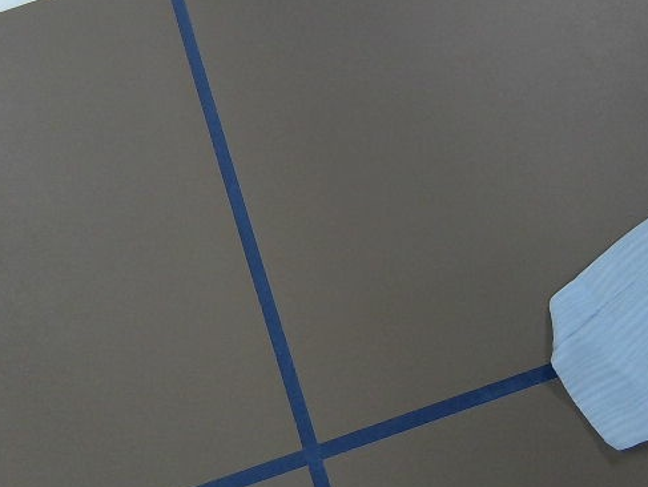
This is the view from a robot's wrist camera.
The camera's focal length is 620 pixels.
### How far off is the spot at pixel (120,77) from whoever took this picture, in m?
It's roughly 0.482 m from the lens.

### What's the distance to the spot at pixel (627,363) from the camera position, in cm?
39.7 cm or so.

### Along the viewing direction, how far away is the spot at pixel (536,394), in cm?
The camera is 40.1 cm from the spot at pixel (536,394).

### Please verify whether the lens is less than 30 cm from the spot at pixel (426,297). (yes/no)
No.

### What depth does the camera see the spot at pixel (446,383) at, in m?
That's 0.408 m.

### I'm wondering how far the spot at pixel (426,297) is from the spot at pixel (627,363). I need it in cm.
Just about 13.7 cm.

